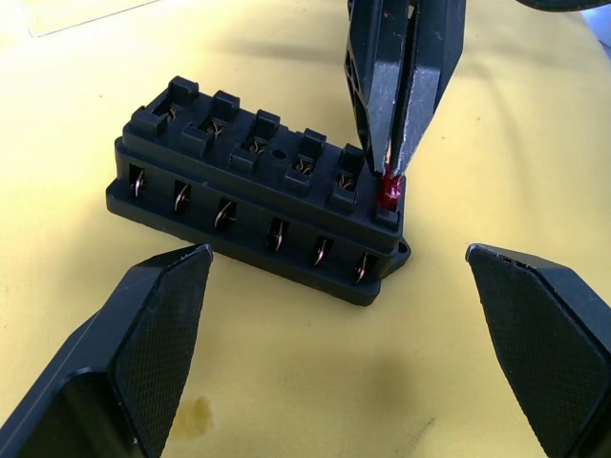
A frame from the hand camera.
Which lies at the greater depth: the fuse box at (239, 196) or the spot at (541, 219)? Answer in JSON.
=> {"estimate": "spot at (541, 219)"}
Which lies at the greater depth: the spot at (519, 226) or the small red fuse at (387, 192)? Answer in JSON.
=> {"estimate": "spot at (519, 226)"}
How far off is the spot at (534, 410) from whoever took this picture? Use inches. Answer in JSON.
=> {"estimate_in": 2.8}
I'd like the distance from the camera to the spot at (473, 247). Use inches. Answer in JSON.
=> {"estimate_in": 3.8}
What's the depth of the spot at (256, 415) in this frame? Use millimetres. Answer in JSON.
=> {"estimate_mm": 106}
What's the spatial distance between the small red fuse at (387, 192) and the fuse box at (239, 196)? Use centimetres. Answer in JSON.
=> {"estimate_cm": 4.6}
